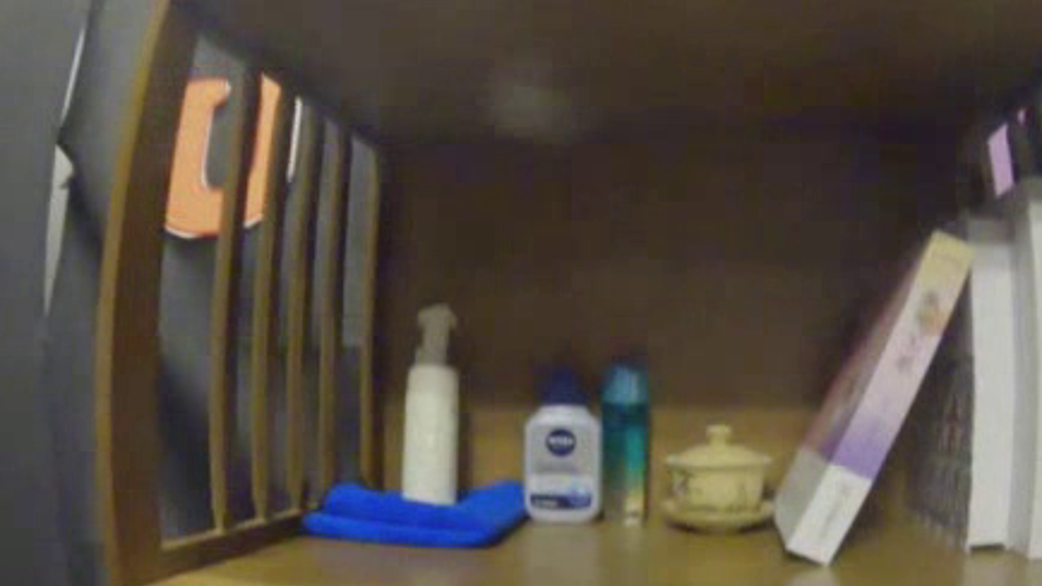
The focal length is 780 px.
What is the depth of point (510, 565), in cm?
45.9
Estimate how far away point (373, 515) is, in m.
0.516
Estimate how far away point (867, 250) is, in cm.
61.1
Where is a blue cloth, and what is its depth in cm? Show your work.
Location: (363, 515)
Edge pixels: (305, 516), (524, 513)
Size in pixels = √((524 − 305)² + (516 − 513)²) = 219 px
Physical size ≈ 15.9 cm
Depth = focal length × physical size ÷ size in pixels = 780 × 15.9 ÷ 219 = 56.6 cm
